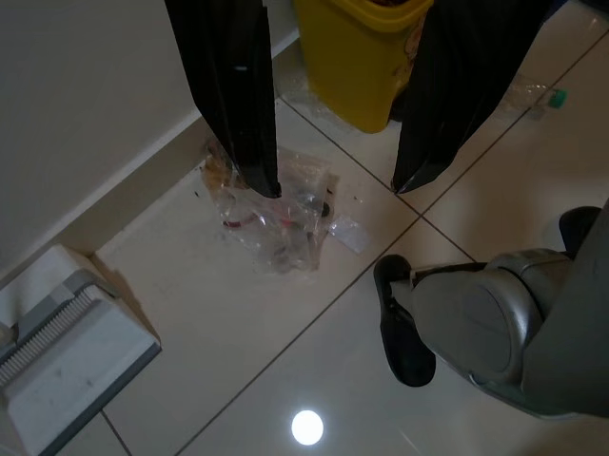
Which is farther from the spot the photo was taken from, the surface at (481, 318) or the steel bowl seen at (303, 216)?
Not in the image.
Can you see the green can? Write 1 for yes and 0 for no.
0
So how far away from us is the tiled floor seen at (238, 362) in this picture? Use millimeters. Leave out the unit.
595
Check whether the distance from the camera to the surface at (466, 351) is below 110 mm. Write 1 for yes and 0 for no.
0
